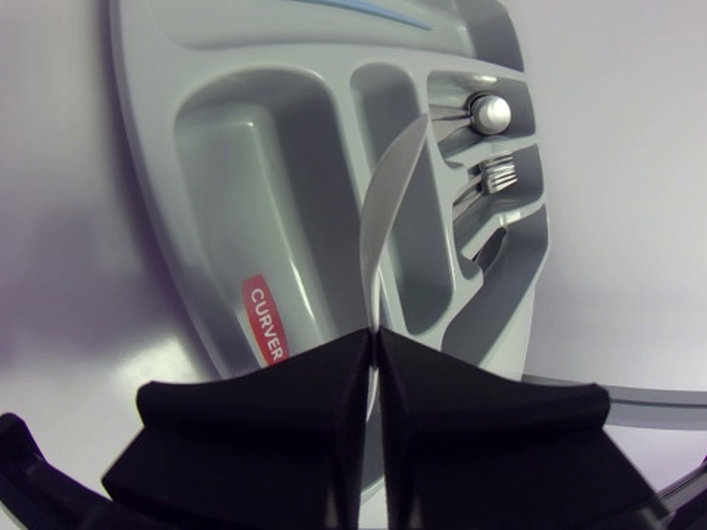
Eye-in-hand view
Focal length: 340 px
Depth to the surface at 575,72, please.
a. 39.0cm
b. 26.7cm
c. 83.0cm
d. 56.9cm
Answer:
a.
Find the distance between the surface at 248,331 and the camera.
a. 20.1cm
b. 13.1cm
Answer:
b.
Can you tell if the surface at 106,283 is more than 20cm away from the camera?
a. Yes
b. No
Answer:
b.
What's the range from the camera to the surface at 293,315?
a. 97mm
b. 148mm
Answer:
b.
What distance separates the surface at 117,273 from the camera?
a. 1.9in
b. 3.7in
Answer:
b.
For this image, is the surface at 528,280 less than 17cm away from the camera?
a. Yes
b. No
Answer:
b.
